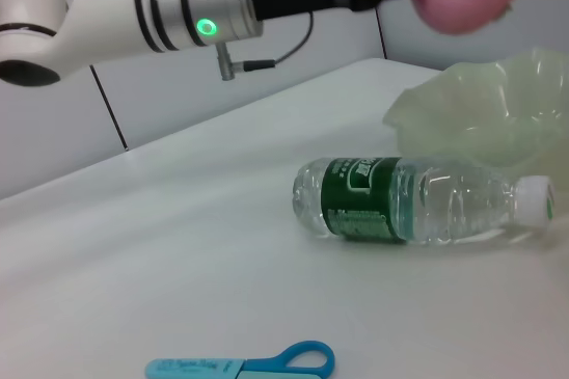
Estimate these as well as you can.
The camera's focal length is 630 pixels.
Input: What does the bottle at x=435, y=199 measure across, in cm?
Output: 5.8 centimeters
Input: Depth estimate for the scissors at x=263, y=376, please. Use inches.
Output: 14.1 inches
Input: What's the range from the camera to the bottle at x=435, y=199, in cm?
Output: 41.7 centimeters
